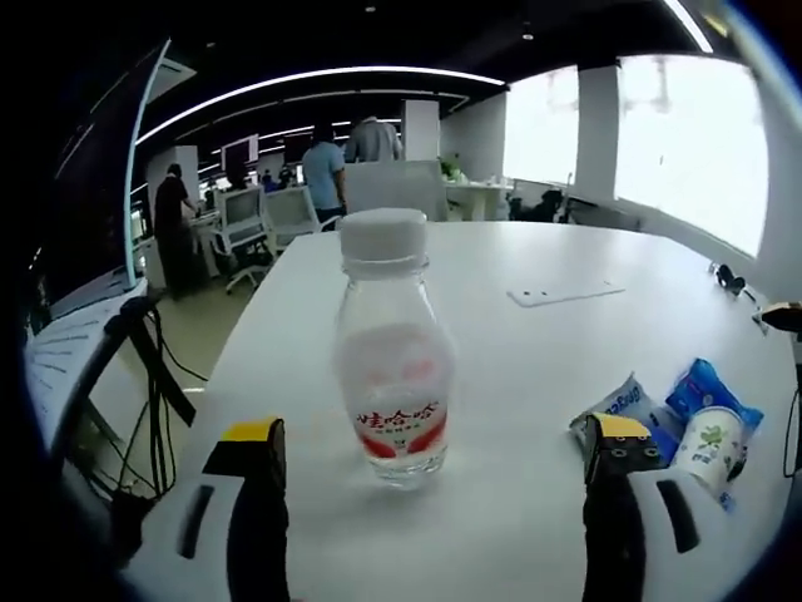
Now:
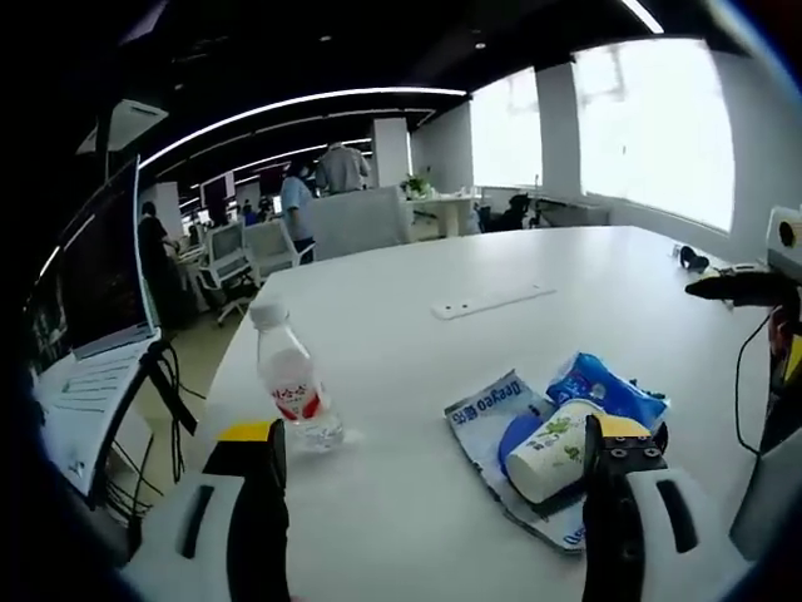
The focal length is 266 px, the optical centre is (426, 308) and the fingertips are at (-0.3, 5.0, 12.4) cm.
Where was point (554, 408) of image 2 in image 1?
[672, 417]
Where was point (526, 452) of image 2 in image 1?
[696, 465]
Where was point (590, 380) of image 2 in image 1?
[703, 390]
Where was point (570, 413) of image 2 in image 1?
[717, 422]
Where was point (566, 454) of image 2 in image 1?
[724, 464]
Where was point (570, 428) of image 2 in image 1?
[722, 438]
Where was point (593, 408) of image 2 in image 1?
[735, 417]
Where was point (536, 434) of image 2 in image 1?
[694, 446]
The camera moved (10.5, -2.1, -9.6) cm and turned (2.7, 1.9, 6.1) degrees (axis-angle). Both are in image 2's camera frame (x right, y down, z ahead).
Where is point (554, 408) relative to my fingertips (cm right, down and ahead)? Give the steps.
Same point in image 1: (672, 417)
Lens distortion: too large to triangulate
Estimated depth ≈ 26.1 cm
Right of the camera ≈ 14.5 cm
Down from the camera ≈ 11.2 cm
Offset = (right, down, depth) - fingertips = (14.5, 11.2, 26.1) - (-0.3, 5.0, 12.4) = (14.8, 6.2, 13.7) cm
Would the fingertips close on that exact spot? no
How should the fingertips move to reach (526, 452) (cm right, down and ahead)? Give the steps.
Same point in image 1: (696, 465)
Lens distortion: too large to triangulate
Estimated depth ≈ 17.2 cm
Right of the camera ≈ 7.7 cm
Down from the camera ≈ 11.0 cm
Offset = (right, down, depth) - fingertips = (7.7, 11.0, 17.2) - (-0.3, 5.0, 12.4) = (8.0, 6.0, 4.8) cm
Would the fingertips close on that exact spot? no
